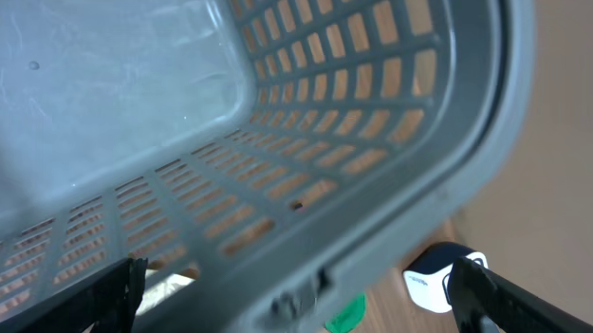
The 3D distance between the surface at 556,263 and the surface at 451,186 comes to 54.9 cm.
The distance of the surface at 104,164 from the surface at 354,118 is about 22.5 cm.
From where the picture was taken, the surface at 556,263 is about 51.7 cm away.
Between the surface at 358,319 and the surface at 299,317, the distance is 33.0 cm.
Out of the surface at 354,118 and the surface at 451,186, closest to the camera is the surface at 451,186.
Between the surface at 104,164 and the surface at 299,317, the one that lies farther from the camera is the surface at 104,164.
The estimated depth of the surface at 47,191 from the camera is 25.8 cm.
